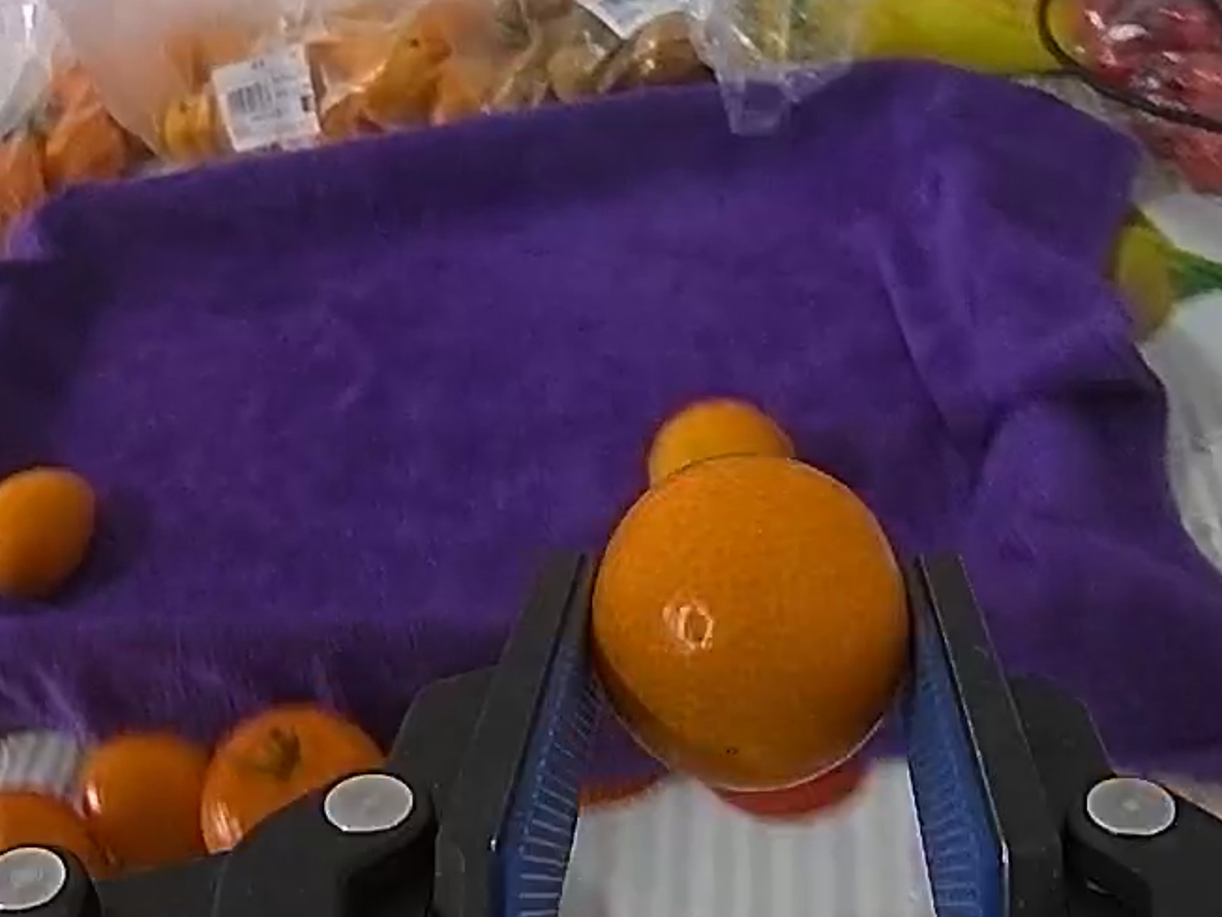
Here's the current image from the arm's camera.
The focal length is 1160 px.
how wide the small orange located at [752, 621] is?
2.9 centimetres
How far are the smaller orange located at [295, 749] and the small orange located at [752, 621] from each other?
Roughly 14.1 centimetres in a straight line.
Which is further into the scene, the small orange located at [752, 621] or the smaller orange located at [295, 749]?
the smaller orange
